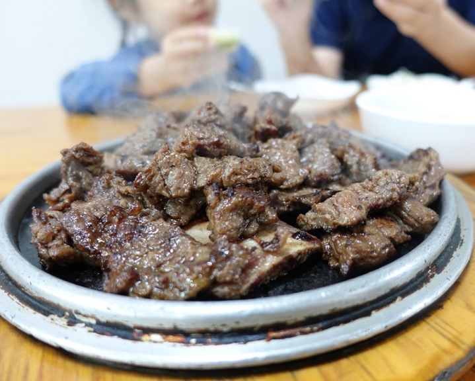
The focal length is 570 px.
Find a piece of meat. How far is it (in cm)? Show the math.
Position in the image: (257, 256)
Opposite edges: (214, 271), (318, 241)
Size in the image = √((318 - 214)² + (271 - 241)²) = 108 px
Real size ≈ 6.1 cm
Depth = focal length · real size / size in the image = 570 · 6.1 / 108 = 32.2 cm
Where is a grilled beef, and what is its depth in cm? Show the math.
Position in the image: (232, 202)
Opposite edges: (34, 219), (437, 186)
Size in the image = √((437 - 34)² + (219 - 186)²) = 404 px
Real size ≈ 23.9 cm
Depth = focal length · real size / size in the image = 570 · 23.9 / 404 = 33.7 cm
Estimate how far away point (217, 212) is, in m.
0.325
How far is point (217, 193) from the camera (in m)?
0.330
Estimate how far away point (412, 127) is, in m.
0.431
